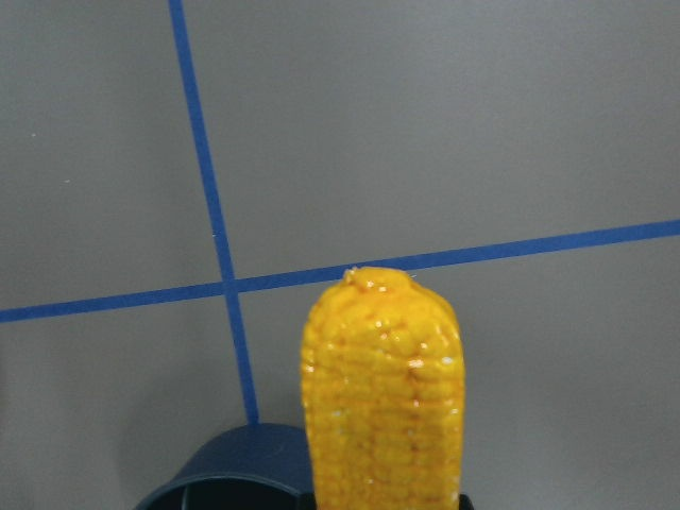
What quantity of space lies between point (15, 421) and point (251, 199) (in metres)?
0.271

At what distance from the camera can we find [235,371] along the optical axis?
1.210 ft

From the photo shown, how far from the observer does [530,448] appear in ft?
1.127

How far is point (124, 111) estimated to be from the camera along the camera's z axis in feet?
1.184

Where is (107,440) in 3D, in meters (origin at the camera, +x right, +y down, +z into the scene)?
(-0.185, 0.149, 0.389)

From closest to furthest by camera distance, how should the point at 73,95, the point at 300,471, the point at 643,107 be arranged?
the point at 300,471, the point at 643,107, the point at 73,95

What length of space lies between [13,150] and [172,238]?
145mm

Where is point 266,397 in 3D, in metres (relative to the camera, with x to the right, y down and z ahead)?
(-0.055, 0.108, 0.367)

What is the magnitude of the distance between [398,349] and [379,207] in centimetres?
21.5

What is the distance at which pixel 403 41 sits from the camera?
1.082 ft

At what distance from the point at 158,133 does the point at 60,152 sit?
81mm

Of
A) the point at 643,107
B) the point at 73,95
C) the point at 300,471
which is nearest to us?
the point at 300,471

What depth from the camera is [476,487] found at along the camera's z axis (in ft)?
1.153

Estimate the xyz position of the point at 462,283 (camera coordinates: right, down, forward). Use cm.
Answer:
(8.5, 2.1, 34.0)

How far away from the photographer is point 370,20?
0.331m

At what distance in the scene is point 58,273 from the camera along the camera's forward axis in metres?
0.381

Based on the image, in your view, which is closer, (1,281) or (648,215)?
(648,215)

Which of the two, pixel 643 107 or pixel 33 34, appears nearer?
pixel 643 107

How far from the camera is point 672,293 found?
0.321m

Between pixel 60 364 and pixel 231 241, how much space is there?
17.5cm

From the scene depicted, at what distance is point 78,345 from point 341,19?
0.315 meters

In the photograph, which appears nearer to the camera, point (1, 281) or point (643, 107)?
point (643, 107)

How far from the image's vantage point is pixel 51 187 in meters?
0.375
